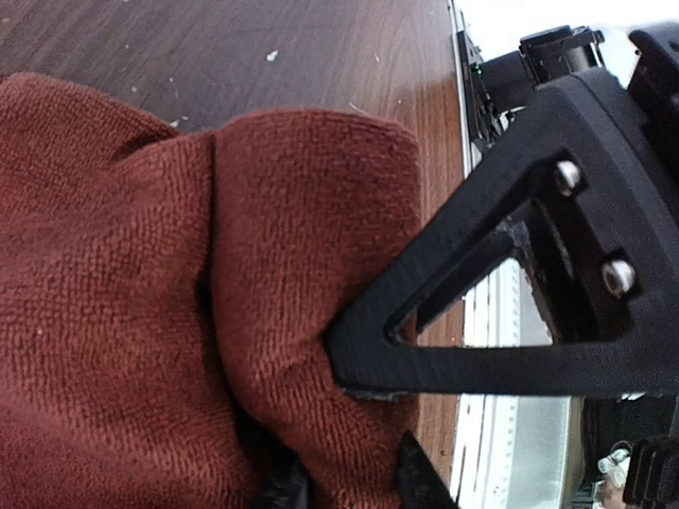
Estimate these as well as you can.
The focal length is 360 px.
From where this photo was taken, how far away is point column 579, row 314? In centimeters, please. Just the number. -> 9.4
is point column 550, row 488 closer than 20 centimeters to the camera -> no
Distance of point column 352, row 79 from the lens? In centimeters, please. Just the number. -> 17.3
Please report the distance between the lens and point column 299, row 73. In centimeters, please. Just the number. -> 14.3
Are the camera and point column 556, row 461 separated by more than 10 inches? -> yes
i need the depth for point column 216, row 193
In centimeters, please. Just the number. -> 7.8
